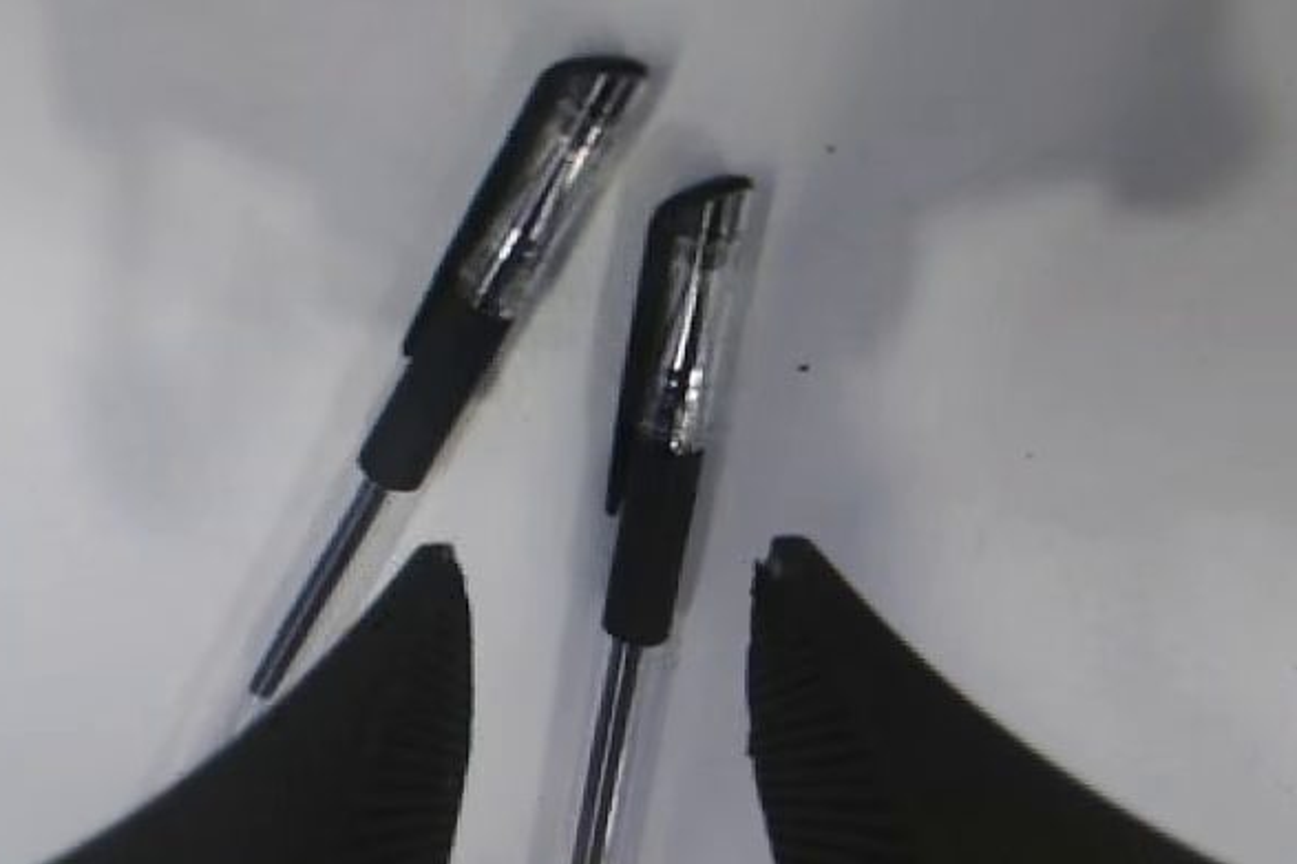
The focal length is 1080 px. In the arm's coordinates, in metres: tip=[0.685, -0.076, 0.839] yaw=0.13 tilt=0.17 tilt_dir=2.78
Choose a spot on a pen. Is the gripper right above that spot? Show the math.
Pen: at (542, 186)
Going straight down, the gripper lands at: (633, 449)
Gap right in the image ≈ -0.013 m
Gap up in the image ≈ 0.036 m
Image right, in the arm's axes = (cos(yaw), sin(yaw)) = (cos(0.13), sin(0.13)) = (0.992, 0.130)
Image up, in the arm's axes = (-sin(yaw), cos(yaw)) = (-0.130, 0.992)
Move = gap right × image right + gap up × image up = -0.013 × (0.992, 0.130) + 0.036 × (-0.130, 0.992) = (-0.018, 0.034) m
Goal = tip + move = (0.685, -0.076) + (-0.018, 0.034) = (0.667, -0.042) m
Length of the move = √((-0.018)² + 0.034²) = 0.038 m
Lined up (within 0.02 m)? 0.038 ≥ 0.02, so no
